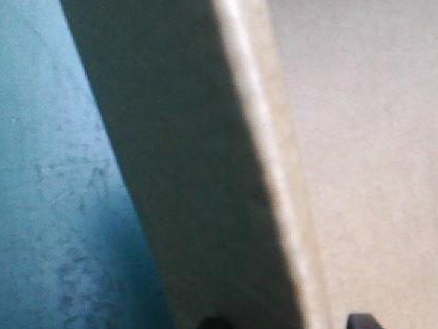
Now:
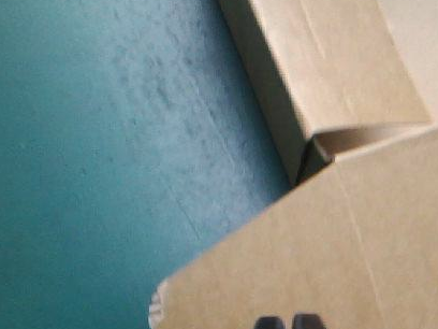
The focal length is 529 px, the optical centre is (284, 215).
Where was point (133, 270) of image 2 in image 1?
out of view
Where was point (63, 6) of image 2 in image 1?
[15, 209]
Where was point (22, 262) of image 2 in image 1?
out of view
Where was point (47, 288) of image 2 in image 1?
out of view
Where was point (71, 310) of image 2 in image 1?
out of view
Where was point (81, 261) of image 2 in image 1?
out of view
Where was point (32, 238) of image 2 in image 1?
out of view
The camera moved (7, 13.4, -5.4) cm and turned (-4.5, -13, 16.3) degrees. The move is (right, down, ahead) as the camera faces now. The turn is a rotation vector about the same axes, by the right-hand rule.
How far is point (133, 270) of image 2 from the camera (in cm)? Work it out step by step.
Match in image 1: out of view, so can't triangulate
Depth ≈ 30.5 cm
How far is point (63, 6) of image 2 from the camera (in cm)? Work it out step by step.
Match in image 1: (15, 209)
Lens distortion: small
Without the rotation = (15, 209) rotated by (4.5, 13, -16.3) degrees = (154, 223)
Disparity in y = 223 − 6 = 217 px
Pixels from centre = 223 − 215 = 8 px
Depth = (focal length × move down − pixels from centre × move ahead) ÷ disparity = (529 × 13.4 − 8 × (-5.4)) ÷ 217 = (7088.6 − (-43.2)) ÷ 217 = 7131.8 ÷ 217 = 32.9 cm
